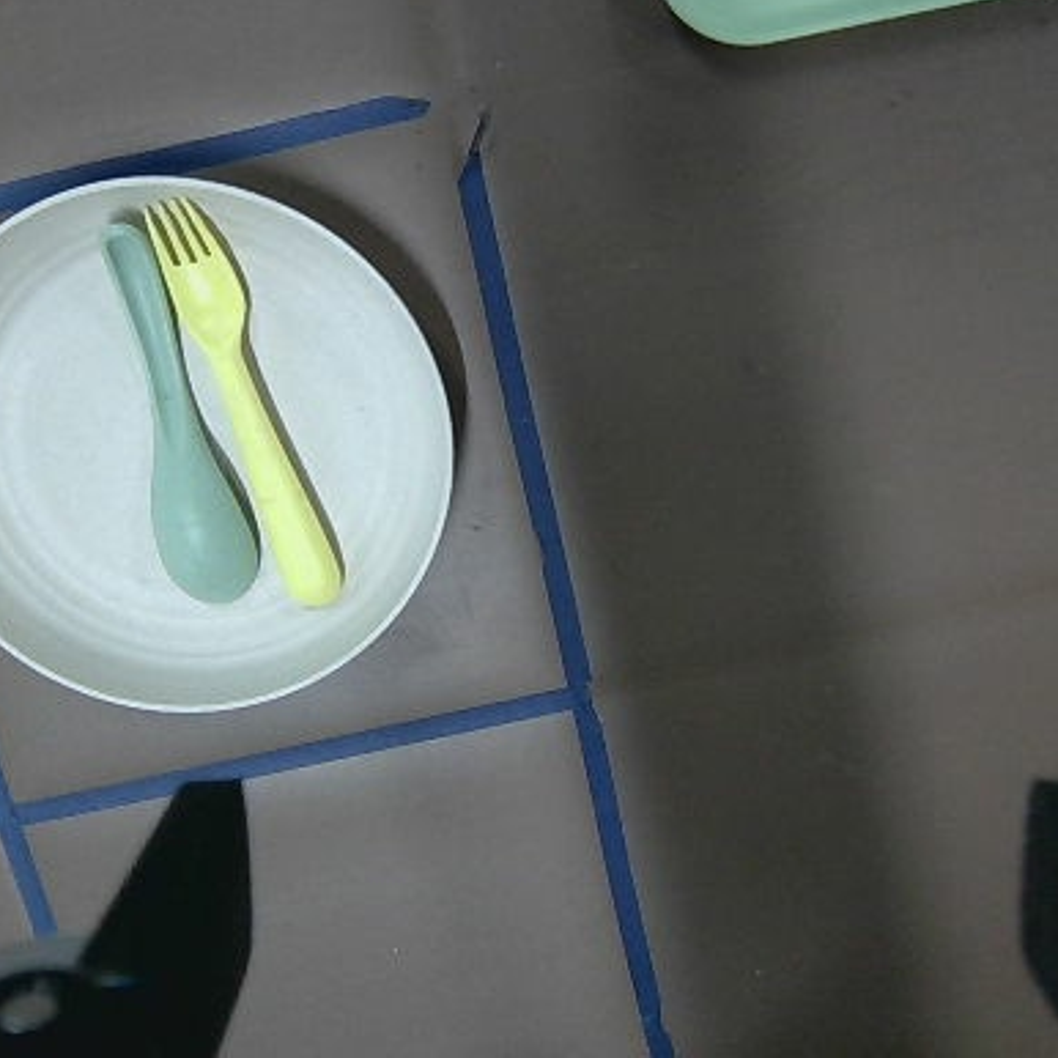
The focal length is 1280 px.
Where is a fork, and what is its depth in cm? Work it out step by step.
Position in the image: (201, 275)
Edges: (173, 201), (326, 600)
Span in pixels = √((326 − 173)² + (600 − 201)²) = 427 px
True span ≈ 16.2 cm
Distance from the camera = focal length × true span / span in pixels = 1280 × 16.2 / 427 = 48.6 cm
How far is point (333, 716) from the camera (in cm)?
52.7
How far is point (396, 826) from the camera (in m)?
0.538
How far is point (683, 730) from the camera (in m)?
0.529
